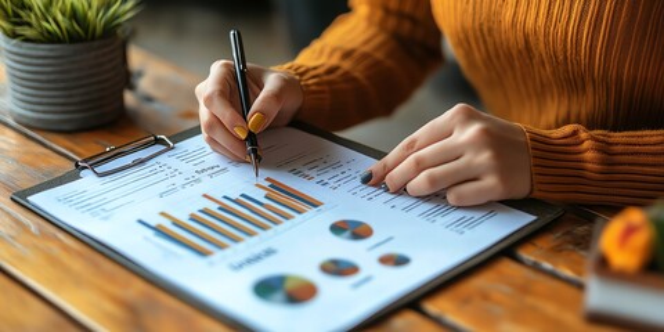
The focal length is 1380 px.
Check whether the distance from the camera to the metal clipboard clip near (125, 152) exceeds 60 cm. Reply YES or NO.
YES
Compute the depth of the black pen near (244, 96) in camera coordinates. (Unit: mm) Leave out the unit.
1168
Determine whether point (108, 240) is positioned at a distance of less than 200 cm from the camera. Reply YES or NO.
YES
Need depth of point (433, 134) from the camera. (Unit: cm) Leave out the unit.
109.5
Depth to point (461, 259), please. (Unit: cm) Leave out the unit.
99.2
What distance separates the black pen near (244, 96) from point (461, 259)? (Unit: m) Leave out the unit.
0.274
